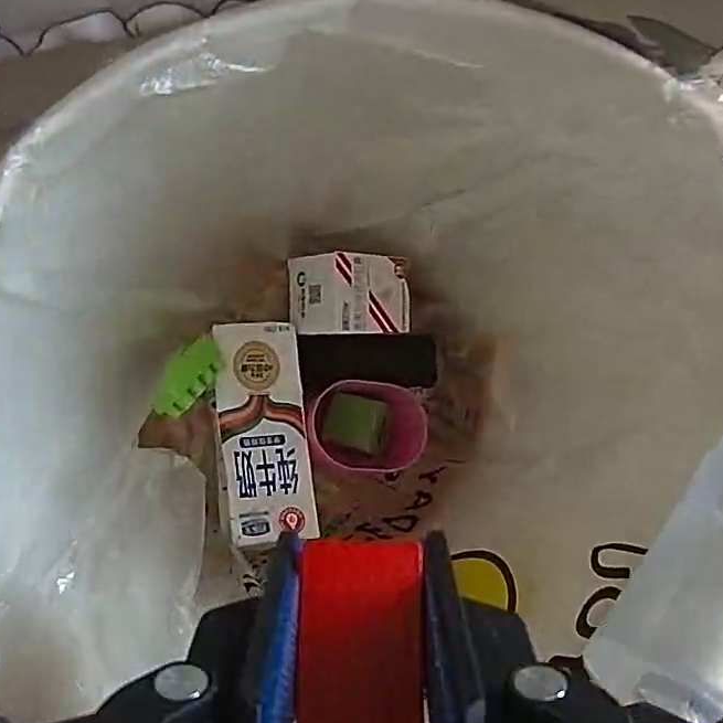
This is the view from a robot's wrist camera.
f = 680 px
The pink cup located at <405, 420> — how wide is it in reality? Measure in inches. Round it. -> 3in
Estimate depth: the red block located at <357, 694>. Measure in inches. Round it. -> 4in
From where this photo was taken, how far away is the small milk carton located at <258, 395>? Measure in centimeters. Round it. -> 36cm
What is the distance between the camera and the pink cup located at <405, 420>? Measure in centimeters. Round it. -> 38cm
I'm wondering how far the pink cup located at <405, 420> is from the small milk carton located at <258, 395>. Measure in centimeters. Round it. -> 8cm
